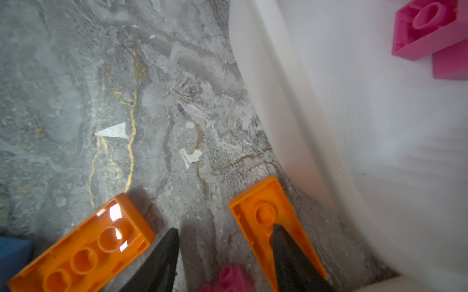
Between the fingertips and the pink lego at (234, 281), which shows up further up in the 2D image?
The fingertips.
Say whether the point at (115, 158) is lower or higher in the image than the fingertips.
Higher.
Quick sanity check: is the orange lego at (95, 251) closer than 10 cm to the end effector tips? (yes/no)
Yes.
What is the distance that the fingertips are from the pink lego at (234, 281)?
Roughly 27 mm.
